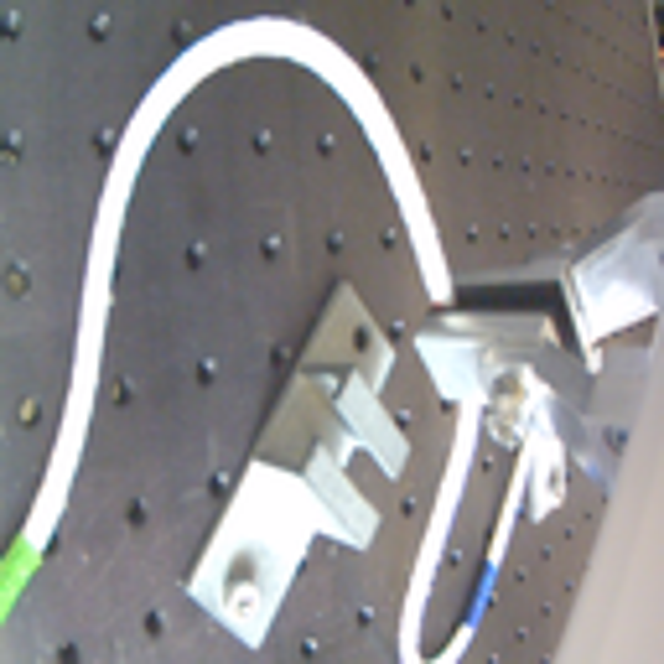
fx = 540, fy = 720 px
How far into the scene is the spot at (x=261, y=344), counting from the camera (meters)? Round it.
0.16

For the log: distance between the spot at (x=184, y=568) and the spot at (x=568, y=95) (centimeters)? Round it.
27

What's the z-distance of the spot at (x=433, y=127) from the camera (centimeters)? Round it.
20

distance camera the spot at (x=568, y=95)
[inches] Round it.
11

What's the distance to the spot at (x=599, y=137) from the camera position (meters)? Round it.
0.30

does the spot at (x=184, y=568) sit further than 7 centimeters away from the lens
Yes

